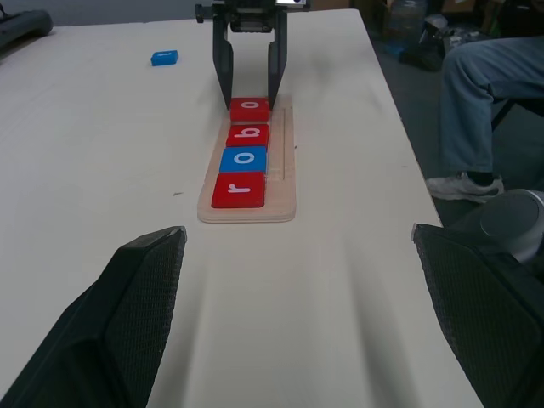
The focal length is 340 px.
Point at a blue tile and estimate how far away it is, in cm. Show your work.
Pixel: (164, 57)
Edges: (150, 60), (178, 56)
Size in pixels = √((178 - 150)² + (60 - 56)²) = 28 px
True size ≈ 3.6 cm
Distance = focal length · true size / size in pixels = 340 · 3.6 / 28 = 43.7 cm
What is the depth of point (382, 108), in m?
0.309
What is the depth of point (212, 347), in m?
0.150
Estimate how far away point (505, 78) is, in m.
0.908
